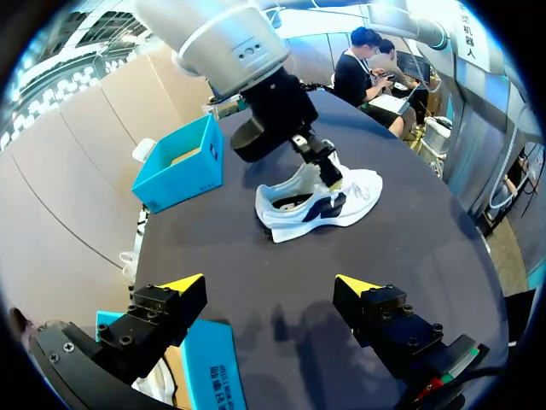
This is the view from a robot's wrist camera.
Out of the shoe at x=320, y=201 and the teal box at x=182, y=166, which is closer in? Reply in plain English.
Going with the shoe.
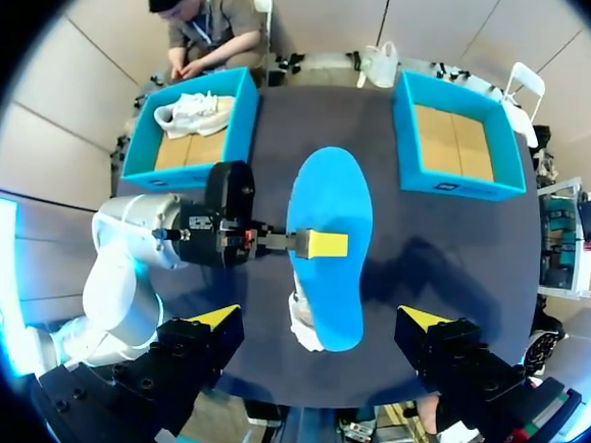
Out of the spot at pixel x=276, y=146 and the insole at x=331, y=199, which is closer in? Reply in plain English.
Going with the insole at x=331, y=199.
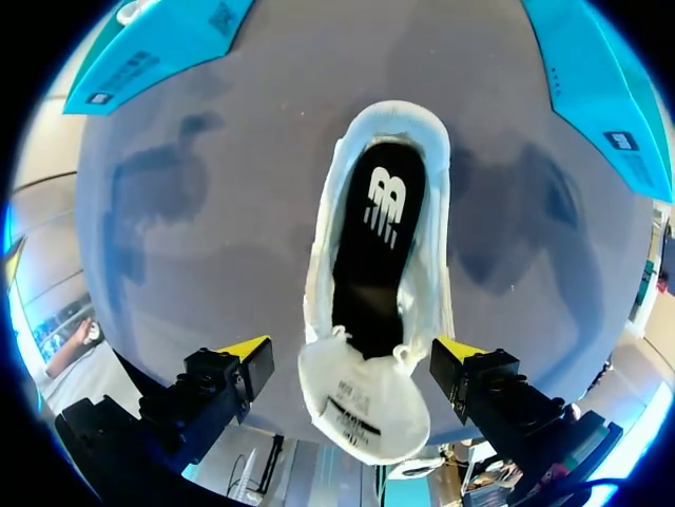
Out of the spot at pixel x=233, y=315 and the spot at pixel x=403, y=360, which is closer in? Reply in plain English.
Going with the spot at pixel x=403, y=360.
